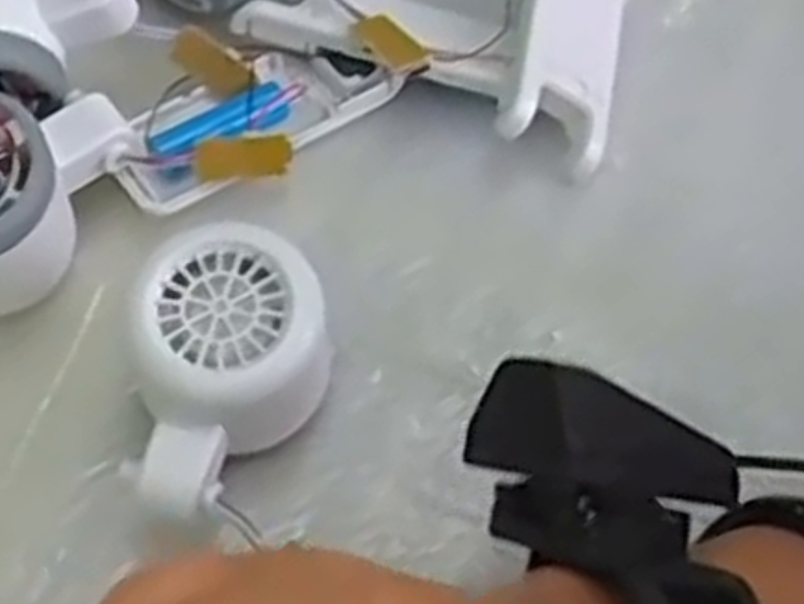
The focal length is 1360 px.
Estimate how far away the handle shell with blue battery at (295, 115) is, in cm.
45.4
